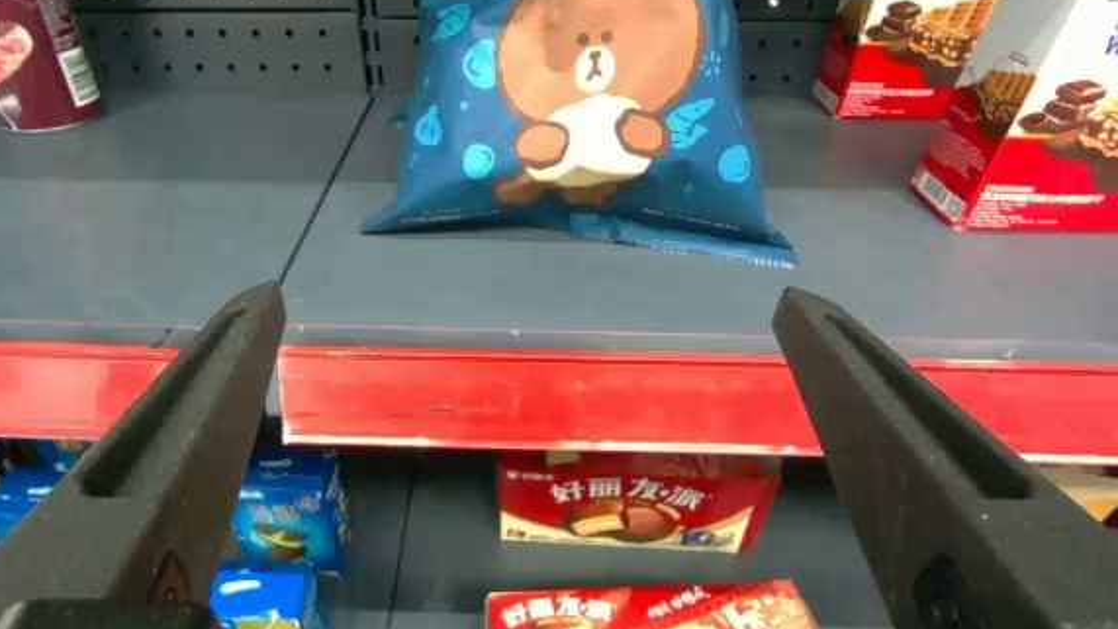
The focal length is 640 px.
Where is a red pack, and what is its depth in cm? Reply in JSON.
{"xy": [723, 626], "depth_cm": 48.2}
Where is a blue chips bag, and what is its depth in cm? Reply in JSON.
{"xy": [576, 132], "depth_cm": 27.2}
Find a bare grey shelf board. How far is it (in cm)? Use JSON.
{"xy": [976, 294], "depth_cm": 28.3}
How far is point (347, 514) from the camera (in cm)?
63.9
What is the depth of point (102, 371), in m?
0.268
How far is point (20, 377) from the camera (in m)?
0.271
